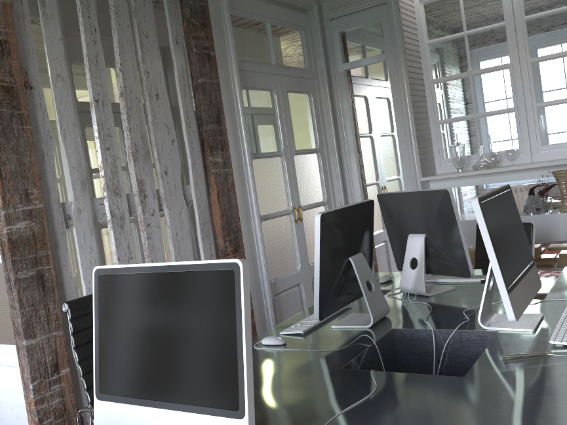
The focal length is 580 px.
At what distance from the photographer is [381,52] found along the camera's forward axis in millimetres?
4432

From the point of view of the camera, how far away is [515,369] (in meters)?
1.66

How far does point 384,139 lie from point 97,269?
174 inches

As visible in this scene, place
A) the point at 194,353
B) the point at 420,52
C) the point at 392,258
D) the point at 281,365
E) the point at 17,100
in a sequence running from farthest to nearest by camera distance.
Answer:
the point at 392,258 > the point at 420,52 > the point at 17,100 > the point at 281,365 > the point at 194,353

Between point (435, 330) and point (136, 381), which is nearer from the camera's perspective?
point (136, 381)

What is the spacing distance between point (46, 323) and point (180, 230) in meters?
0.92

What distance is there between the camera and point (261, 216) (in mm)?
3819

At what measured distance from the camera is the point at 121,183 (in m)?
2.86

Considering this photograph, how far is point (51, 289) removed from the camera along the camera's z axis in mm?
2460

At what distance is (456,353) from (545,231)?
86.0 inches

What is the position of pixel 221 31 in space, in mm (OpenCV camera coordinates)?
(-377, -1108, 3536)

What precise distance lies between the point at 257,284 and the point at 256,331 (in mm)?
286

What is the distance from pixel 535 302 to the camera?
7.45 feet

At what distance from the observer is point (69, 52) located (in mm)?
4475

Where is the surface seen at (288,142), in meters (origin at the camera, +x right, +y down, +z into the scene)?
(0.04, -0.50, 4.14)

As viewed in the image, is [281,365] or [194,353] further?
[281,365]

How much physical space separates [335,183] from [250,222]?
1191mm

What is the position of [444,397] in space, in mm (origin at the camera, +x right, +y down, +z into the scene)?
(427, 491, 1546)

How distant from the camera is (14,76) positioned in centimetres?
239

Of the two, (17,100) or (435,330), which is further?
(17,100)

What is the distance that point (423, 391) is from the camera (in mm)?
1604

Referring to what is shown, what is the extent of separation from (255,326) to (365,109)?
2.54m

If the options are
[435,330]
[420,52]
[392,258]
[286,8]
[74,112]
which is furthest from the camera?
[392,258]
